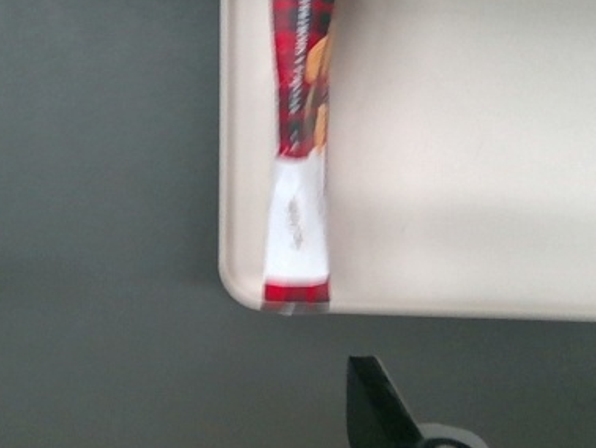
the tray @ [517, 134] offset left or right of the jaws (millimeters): right by 231
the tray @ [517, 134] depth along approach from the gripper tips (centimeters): 27.4
